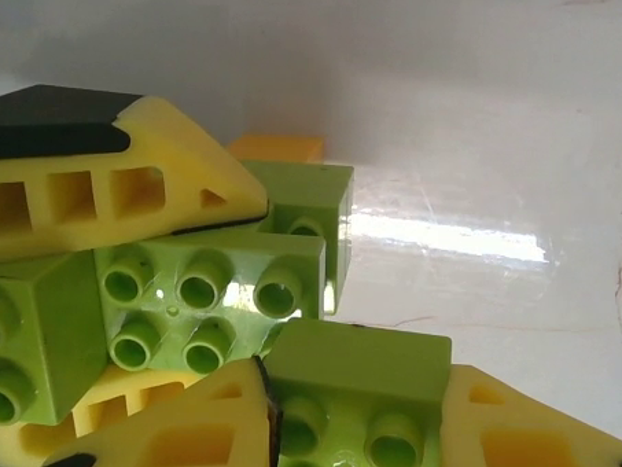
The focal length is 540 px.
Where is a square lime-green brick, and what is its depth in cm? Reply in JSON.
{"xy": [8, 337], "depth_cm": 9.9}
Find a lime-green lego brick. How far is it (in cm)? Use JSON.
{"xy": [359, 392], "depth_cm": 8.2}
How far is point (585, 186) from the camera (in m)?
0.20
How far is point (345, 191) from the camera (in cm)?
13.9
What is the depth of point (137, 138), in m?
0.10
